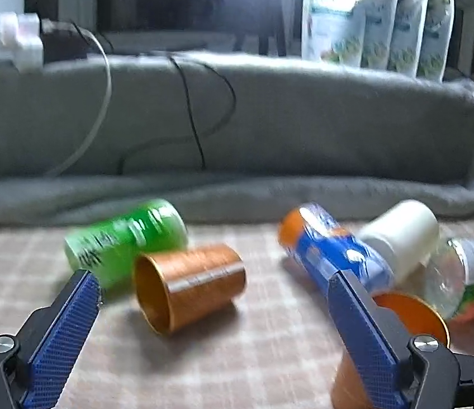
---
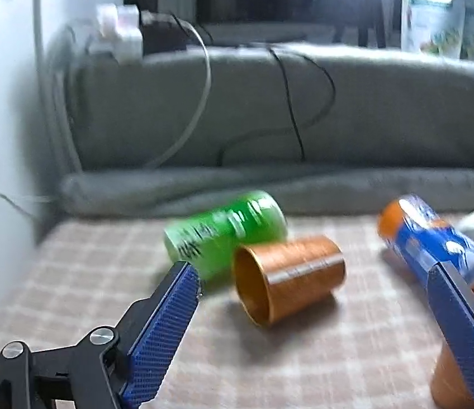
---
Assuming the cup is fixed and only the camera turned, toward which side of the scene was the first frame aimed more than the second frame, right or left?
Right
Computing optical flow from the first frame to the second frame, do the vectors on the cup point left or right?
Right
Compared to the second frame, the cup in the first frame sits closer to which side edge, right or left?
Left
